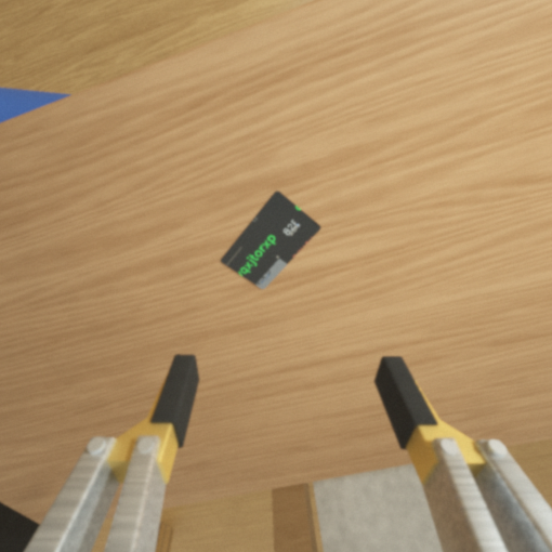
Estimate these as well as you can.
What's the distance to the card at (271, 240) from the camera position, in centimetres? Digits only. 26.1
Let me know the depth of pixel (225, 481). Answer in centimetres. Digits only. 48.0
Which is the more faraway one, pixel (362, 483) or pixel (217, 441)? pixel (362, 483)
